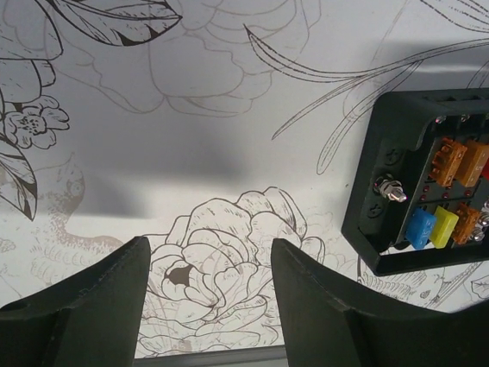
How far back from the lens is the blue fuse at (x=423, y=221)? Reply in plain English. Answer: Looks like 0.157 m.
